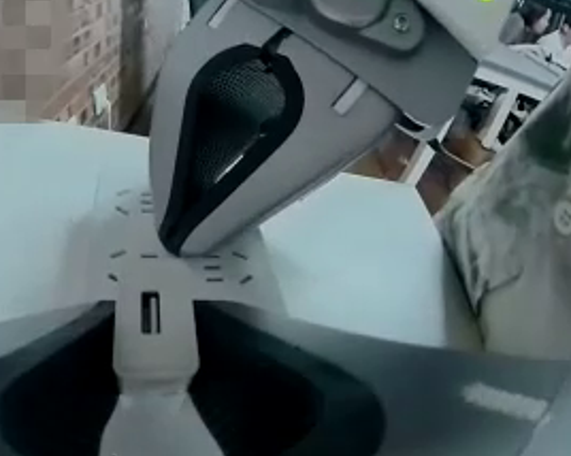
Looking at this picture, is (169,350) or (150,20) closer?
(169,350)

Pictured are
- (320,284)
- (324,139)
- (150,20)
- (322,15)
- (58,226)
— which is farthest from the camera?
(150,20)

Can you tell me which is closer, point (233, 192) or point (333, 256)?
point (233, 192)

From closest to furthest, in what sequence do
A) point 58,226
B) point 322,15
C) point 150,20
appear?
point 322,15
point 58,226
point 150,20

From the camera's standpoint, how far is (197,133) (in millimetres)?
139

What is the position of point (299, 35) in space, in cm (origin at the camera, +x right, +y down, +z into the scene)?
(1.0, -6.9, 11.0)

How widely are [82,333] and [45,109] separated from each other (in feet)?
2.56

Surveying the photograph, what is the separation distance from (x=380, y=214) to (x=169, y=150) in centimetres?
17.6

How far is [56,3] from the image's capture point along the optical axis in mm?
475

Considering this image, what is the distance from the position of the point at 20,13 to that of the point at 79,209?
575mm

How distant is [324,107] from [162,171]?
0.07 meters

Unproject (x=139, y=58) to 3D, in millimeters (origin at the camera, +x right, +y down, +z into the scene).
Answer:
(-641, -797, 1261)

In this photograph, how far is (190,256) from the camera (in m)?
0.14

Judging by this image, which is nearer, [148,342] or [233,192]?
[148,342]

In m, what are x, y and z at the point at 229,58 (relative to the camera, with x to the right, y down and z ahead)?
(-0.020, -0.071, 0.123)

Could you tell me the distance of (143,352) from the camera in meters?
0.10

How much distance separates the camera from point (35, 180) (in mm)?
160

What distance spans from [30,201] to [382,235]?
0.23 meters

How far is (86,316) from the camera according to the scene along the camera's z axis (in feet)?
0.29

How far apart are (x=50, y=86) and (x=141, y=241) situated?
729mm

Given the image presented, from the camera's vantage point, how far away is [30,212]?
0.472 feet

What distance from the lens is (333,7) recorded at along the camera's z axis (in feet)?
0.32

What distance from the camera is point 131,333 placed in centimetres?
9.8
